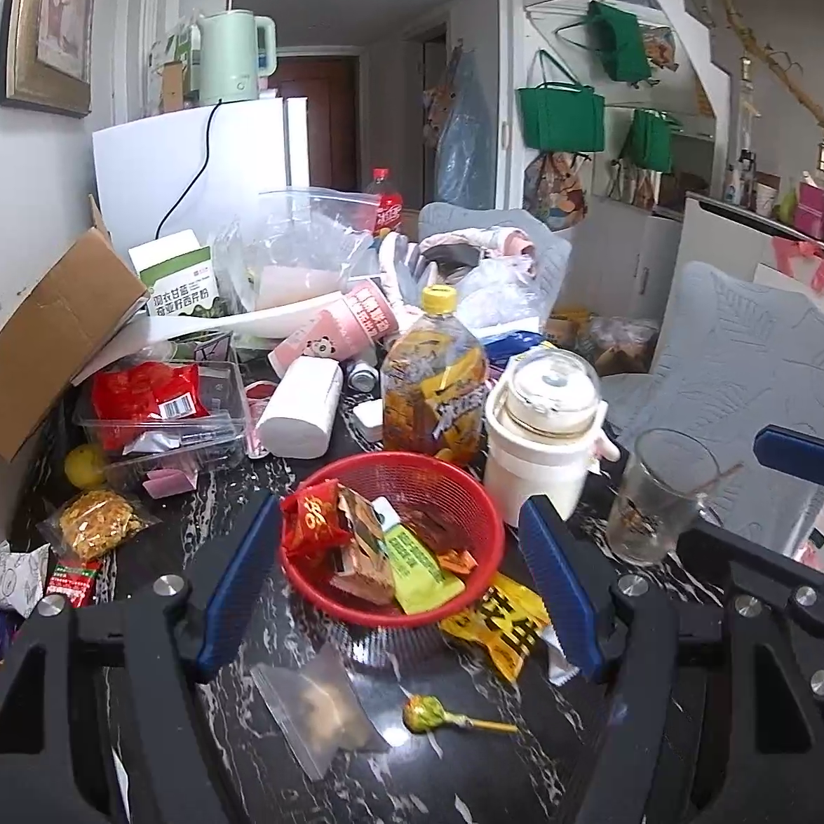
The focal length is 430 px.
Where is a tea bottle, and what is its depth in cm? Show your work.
Position in the image: (434, 390)
Endpoints: (423, 454), (447, 285)
Span in the image = sqrt((447 - 423)**2 + (454 - 285)**2) = 171 px
True span ~ 15.6 cm
Distance = focal length * true span / span in the image = 430 * 15.6 / 171 = 39.2 cm
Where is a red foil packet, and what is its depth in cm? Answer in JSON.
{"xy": [315, 519], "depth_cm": 30.0}
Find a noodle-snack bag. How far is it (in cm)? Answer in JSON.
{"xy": [97, 523], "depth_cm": 34.4}
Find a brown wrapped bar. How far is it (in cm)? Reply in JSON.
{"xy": [360, 544], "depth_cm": 32.3}
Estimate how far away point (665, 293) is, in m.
1.699
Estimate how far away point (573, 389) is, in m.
0.324
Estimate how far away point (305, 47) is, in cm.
273.9
